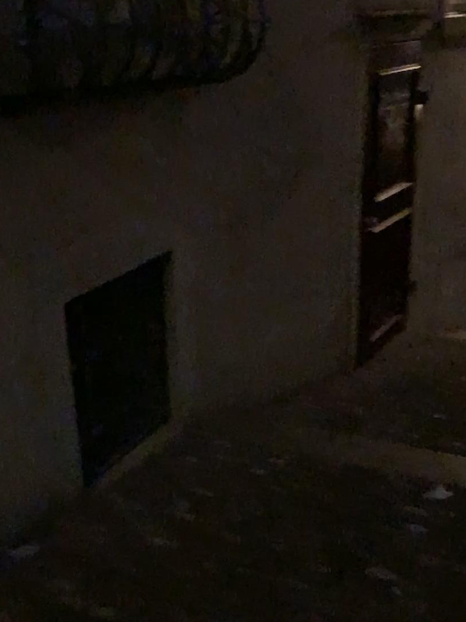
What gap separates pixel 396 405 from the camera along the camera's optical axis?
4.54 metres

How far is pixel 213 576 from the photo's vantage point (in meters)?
2.59

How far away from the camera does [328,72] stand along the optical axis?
500 centimetres

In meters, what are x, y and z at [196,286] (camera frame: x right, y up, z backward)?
(-0.16, 0.11, -3.98)

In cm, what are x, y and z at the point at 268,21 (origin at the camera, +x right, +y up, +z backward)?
(16, 130, -421)

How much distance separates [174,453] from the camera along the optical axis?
3.67 m

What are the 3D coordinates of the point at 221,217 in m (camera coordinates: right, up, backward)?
(-0.05, 0.41, -4.09)

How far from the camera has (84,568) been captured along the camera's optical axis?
8.56 ft

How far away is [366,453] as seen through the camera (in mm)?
3729

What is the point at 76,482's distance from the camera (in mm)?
3213

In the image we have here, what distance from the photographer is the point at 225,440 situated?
151 inches

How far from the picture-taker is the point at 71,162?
2.96m
